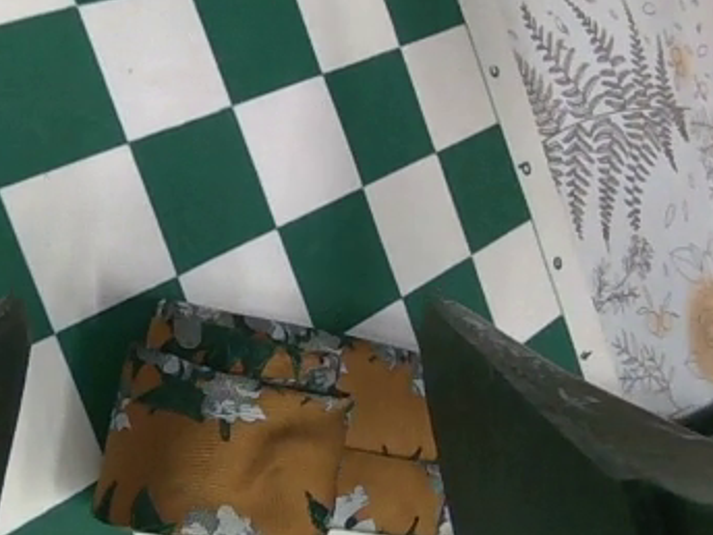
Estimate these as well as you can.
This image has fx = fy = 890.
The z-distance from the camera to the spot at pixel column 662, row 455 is 9.0 cm.
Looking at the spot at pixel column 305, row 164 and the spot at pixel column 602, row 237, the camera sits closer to the spot at pixel column 305, row 164.
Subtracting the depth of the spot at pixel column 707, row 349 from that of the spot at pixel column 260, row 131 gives -15.9 cm.
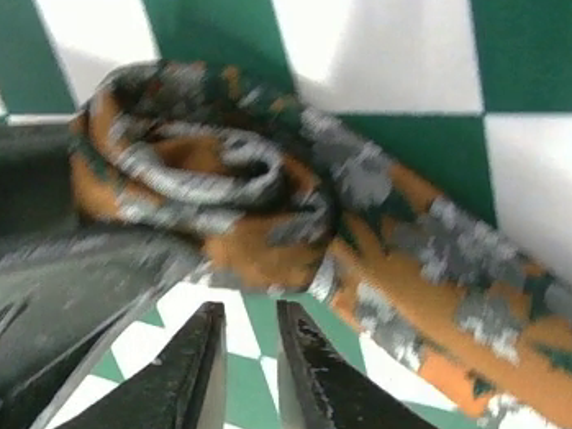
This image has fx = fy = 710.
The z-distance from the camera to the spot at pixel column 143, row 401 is 9.0 cm.
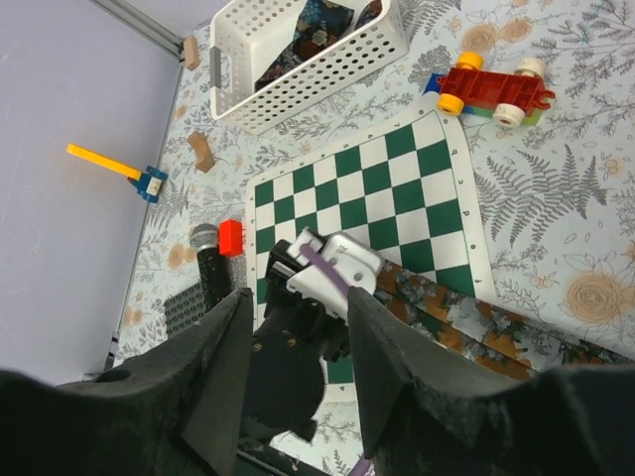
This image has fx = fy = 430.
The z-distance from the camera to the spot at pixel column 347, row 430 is 48.3 cm.
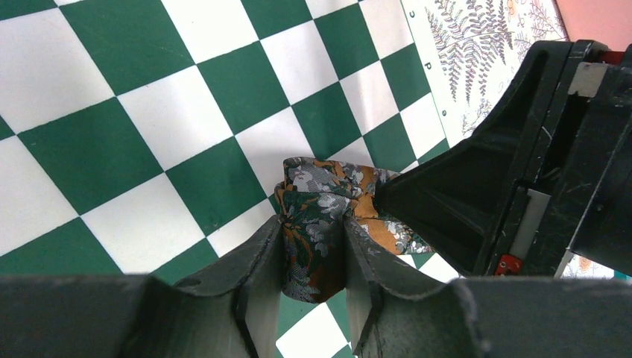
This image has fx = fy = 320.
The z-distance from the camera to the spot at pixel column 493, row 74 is 27.9 cm.
